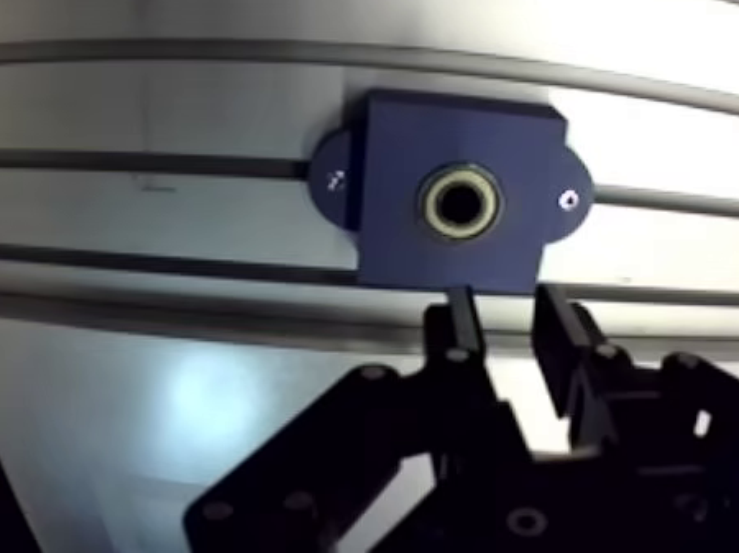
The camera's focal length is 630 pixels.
- Longest side of the housing — how long? Reply in plain English.
- At its longest, the housing measures roughly 11.8 centimetres.
- Tell me the width of the housing in the real world. Reply in plain English.
- The width across the housing works out to 7.9 centimetres.
- depth from camera for the table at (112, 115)
Reply in plain English.
- The image puts the table at a depth of 24.5 centimetres.
